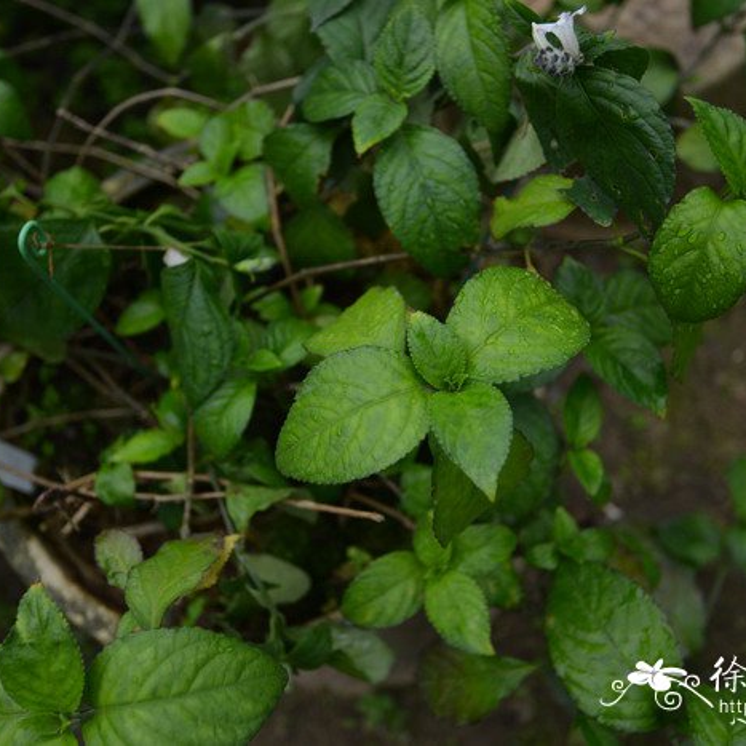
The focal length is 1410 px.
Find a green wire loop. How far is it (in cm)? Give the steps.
Location: (32, 257)
Endpoints: (21, 229), (146, 374)
Size in pixels = sqrt((146 - 21)^2 + (374 - 229)^2) = 191 px
True size: about 8.3 cm
Depth = focal length * true size / size in pixels = 1410 * 8.3 / 191 = 61.3 cm
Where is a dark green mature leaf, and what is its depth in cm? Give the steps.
Location: (606, 642)
Endpoints: (577, 563), (638, 730)
Size in pixels = sqrt((638 - 577)^2 + (730 - 563)^2) = 178 px
True size: about 7.7 cm
Depth = focal length * true size / size in pixels = 1410 * 7.7 / 178 = 61.0 cm
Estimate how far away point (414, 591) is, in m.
0.609
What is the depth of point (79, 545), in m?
0.691
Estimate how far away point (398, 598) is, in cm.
60.9
